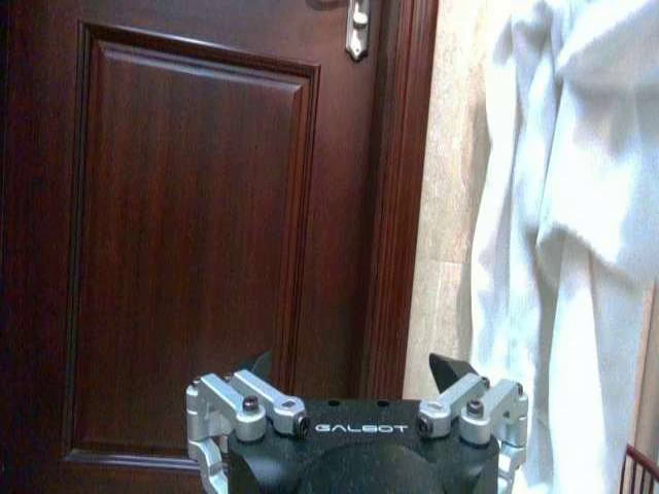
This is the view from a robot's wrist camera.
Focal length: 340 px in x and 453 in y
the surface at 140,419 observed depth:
65.4 centimeters.
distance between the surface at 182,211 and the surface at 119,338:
22.1 centimeters.
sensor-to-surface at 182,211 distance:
64.7 centimeters.
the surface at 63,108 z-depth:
61.3 centimeters.
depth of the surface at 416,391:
61.0 centimeters.
